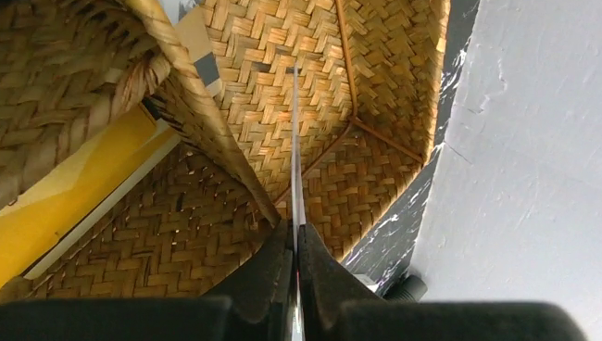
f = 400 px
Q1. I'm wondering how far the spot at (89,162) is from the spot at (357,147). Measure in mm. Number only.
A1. 157

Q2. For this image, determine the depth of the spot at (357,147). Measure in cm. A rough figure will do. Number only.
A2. 25

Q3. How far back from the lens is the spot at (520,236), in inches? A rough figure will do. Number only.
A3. 17

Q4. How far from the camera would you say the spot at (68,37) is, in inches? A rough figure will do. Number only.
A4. 3

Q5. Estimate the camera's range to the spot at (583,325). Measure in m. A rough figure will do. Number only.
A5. 0.45

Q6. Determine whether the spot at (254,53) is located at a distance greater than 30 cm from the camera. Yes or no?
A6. no

